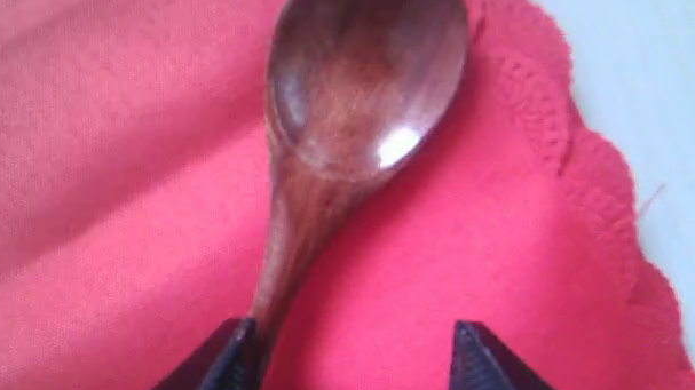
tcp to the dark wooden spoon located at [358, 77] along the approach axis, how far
2.8 centimeters

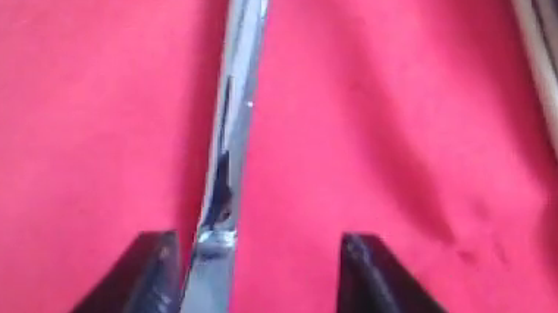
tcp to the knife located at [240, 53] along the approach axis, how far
9.1 centimeters

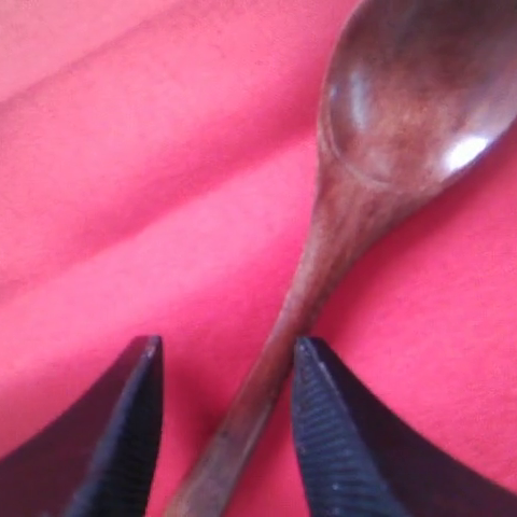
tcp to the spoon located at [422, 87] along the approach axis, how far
1.7 centimeters

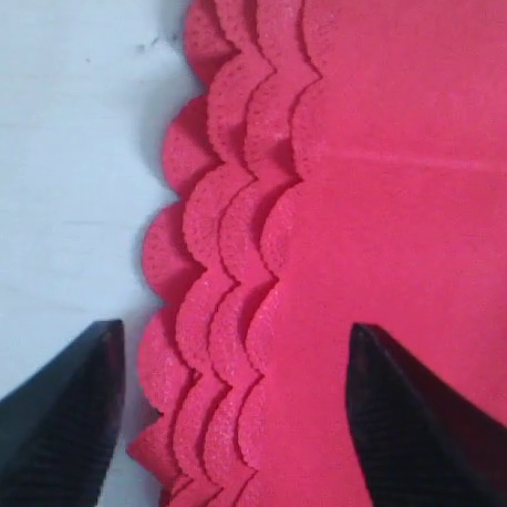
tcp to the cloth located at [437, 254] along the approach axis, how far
10.2 centimeters

